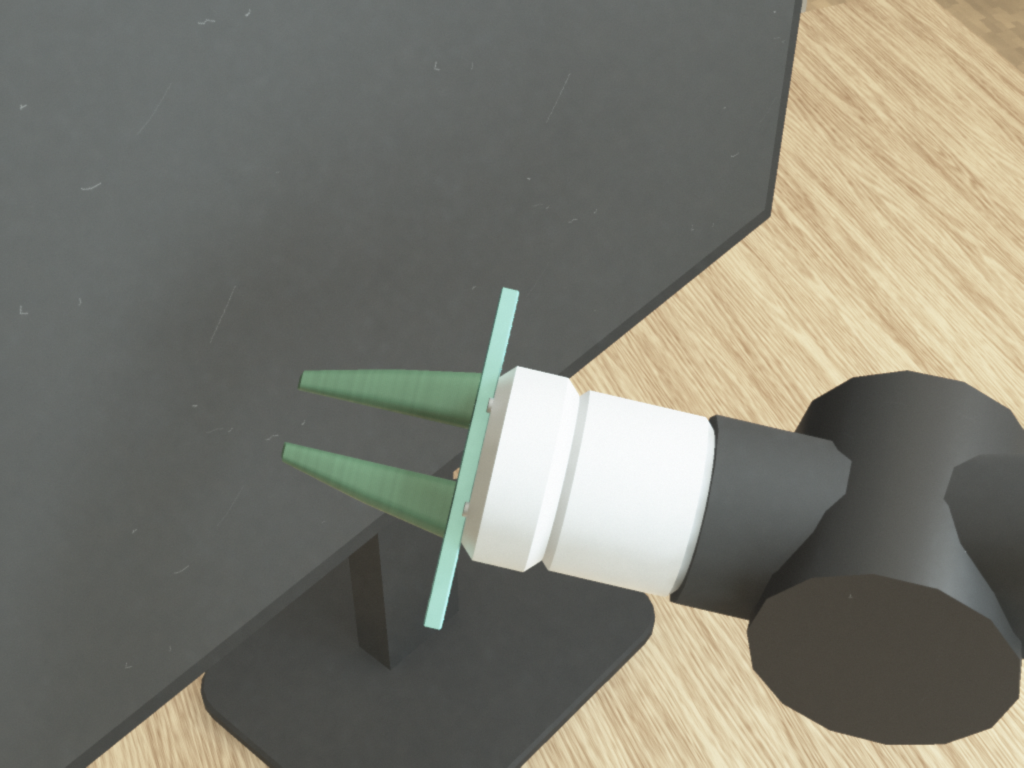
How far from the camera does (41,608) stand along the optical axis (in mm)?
574

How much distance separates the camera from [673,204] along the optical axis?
0.813 m

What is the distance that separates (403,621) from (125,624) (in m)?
0.229

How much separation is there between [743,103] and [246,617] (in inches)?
14.89

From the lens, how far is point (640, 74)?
2.375 ft

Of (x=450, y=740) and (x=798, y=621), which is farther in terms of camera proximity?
(x=450, y=740)

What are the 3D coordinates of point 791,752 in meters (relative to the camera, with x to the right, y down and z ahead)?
(0.149, 0.196, 0.813)

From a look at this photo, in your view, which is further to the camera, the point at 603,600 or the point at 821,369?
the point at 821,369

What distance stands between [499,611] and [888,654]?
0.417 m

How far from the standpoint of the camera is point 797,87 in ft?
4.178

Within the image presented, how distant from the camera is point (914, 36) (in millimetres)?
1331

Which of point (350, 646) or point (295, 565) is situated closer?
point (295, 565)

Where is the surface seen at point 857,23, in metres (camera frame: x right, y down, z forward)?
(0.305, -0.319, 1.347)

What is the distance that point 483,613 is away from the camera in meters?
0.867

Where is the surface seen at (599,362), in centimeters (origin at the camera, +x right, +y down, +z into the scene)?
(5.9, -1.5, 103.2)

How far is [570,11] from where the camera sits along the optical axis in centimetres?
65.5

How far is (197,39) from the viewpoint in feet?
1.639

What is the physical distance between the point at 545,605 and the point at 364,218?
1.088ft

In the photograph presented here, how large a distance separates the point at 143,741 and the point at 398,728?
0.138 meters

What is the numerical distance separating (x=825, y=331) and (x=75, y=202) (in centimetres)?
66.6

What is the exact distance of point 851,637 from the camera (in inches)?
18.60

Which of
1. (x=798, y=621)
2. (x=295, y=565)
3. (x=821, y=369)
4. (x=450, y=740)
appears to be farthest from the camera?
(x=821, y=369)

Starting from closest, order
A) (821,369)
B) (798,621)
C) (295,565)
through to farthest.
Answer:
(798,621), (295,565), (821,369)
